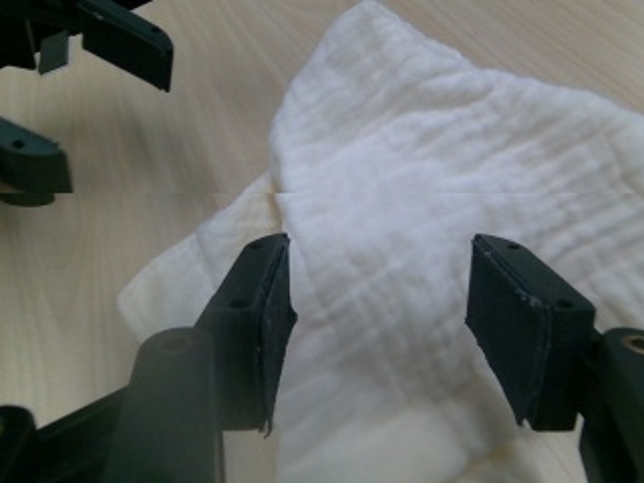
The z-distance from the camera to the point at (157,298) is 18 cm.
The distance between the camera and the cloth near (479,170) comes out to 17 cm.
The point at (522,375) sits 7 cm from the camera.
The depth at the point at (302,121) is 21 cm.
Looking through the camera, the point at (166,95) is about 26 cm away.
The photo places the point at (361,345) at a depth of 15 cm.
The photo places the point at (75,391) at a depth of 17 cm.
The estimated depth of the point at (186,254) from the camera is 18 cm.
